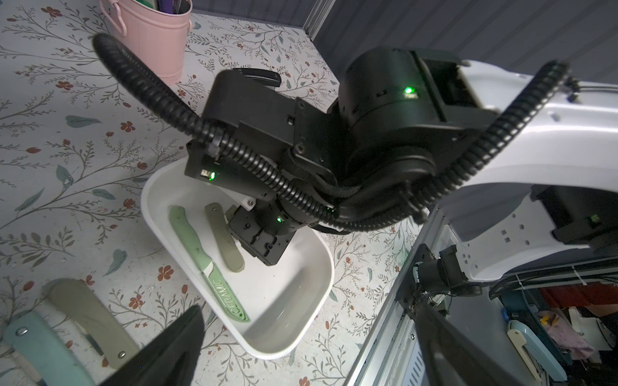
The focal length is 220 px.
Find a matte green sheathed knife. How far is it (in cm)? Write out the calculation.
Location: (201, 254)
Edge pixels: (172, 207), (239, 320)
Span in the image = √((239 − 172)² + (320 − 207)²) = 131 px
Physical span ≈ 16.6 cm
Depth = focal length × physical span / span in the image = 220 × 16.6 / 131 = 27.9 cm
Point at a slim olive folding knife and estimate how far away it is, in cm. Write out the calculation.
Location: (224, 240)
Edge pixels: (210, 204), (238, 272)
Span in the image = √((238 − 210)² + (272 − 204)²) = 74 px
Physical span ≈ 10.3 cm
Depth = focal length × physical span / span in the image = 220 × 10.3 / 74 = 30.6 cm
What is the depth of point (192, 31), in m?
0.45
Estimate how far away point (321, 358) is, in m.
0.32
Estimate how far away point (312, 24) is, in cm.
76.7
